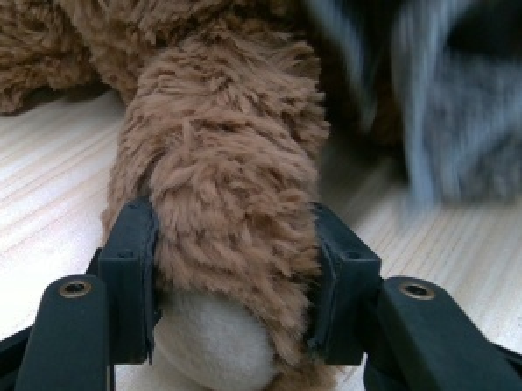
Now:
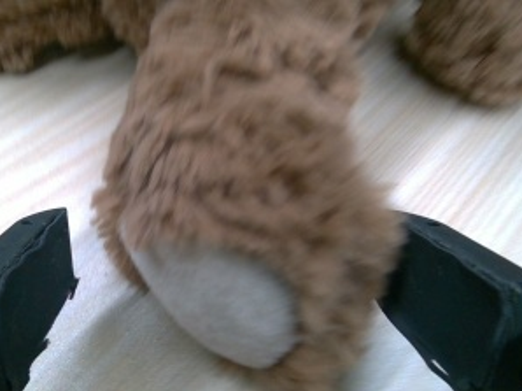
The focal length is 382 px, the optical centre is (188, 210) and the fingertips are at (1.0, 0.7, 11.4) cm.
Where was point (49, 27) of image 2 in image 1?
[40, 73]
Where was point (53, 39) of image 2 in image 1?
[43, 84]
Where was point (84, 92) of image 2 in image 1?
[72, 131]
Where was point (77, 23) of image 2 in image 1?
[67, 71]
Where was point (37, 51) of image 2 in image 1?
[26, 94]
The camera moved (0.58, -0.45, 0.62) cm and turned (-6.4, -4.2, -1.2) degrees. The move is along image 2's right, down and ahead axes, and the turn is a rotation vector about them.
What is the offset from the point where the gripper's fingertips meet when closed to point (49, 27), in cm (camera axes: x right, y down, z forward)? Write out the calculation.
In image 1: (40, 73)
Lens distortion: small
Without the rotation = (40, 73) rotated by (6.4, 4.2, 1.2) degrees = (69, 24)
Disparity in x = 69 − 49 = 20 px
Pixels from centre = 69 − 188 = -119 px
Depth = (focal length × move right − pixels from centre × move ahead) ÷ disparity = (382 × 0.58 − (-119) × 0.62) ÷ 20 = (221.56 − (-73.78)) ÷ 20 = 295.34 ÷ 20 = 14.8 cm
Right of the camera = (x − centre x) × depth ÷ focal length = (49 − 188) × 14.8 ÷ 382 = -5.4 cm
Down from the camera = (y − centre y) × depth ÷ focal length = (27 − 210) × 14.8 ÷ 382 = -7.1 cm
Offset = (right, down, depth) − fingertips = (-5.4, -7.1, 14.8) − (1.0, 0.7, 11.4) = (-6.4, -7.8, 3.4) cm
Is that point where the fingertips would close? no
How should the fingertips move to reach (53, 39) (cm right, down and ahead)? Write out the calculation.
In image 1: (43, 84)
Lens distortion: small
Without the rotation = (43, 84) rotated by (6.4, 4.2, 1.2) degrees = (72, 36)
Disparity in x = 72 − 53 = 19 px
Pixels from centre = 72 − 188 = -116 px
Depth = (focal length × move right − pixels from centre × move ahead) ÷ disparity = (382 × 0.58 − (-116) × 0.62) ÷ 19 = (221.56 − (-71.92)) ÷ 19 = 293.48 ÷ 19 = 15.4 cm
Right of the camera = (x − centre x) × depth ÷ focal length = (53 − 188) × 15.4 ÷ 382 = -5.4 cm
Down from the camera = (y − centre y) × depth ÷ focal length = (39 − 210) × 15.4 ÷ 382 = -6.9 cm
Offset = (right, down, depth) − fingertips = (-5.4, -6.9, 15.4) − (1.0, 0.7, 11.4) = (-6.4, -7.6, 4.0) cm
Is that point where the fingertips would close? no
